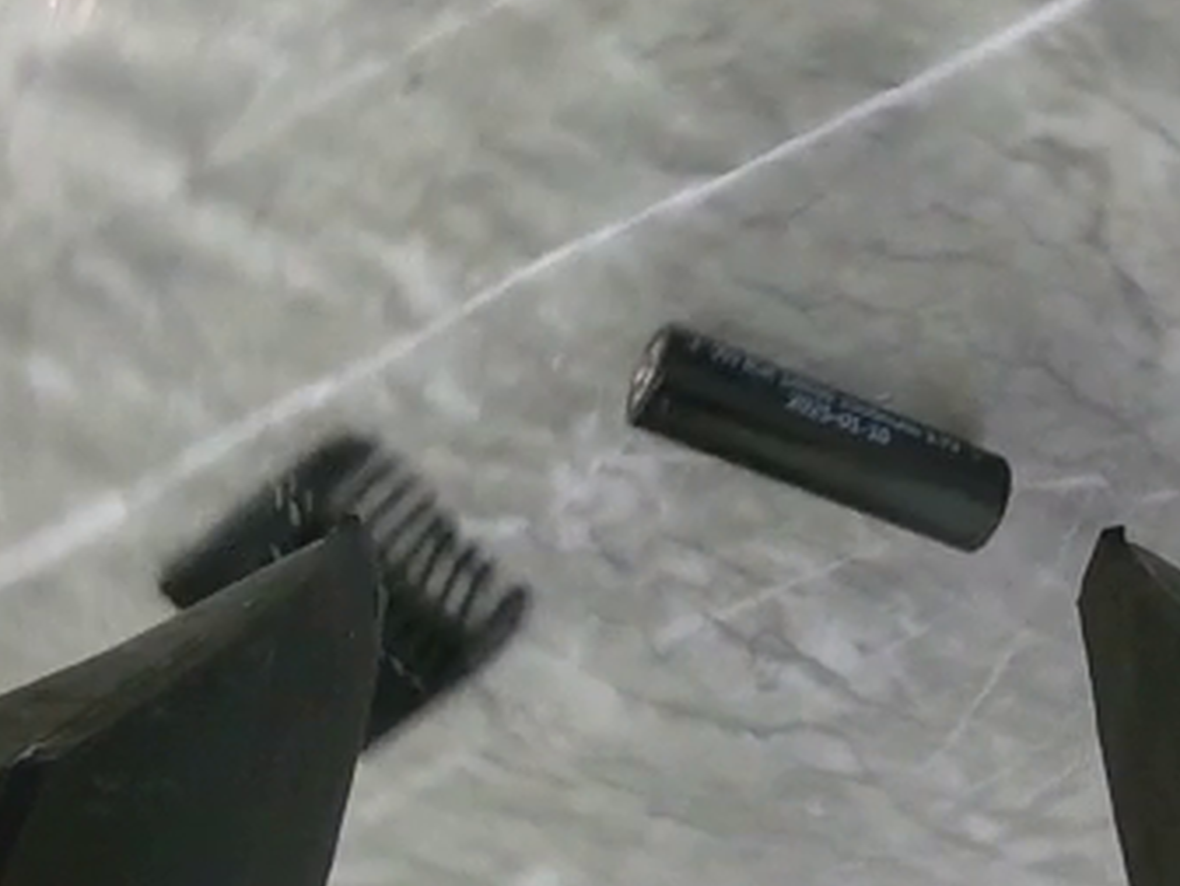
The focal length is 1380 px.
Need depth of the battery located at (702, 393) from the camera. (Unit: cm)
That's 22.4 centimetres.
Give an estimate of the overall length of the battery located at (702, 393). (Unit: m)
0.067 metres end to end.
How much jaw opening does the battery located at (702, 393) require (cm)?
Best guess: 1.7 centimetres.
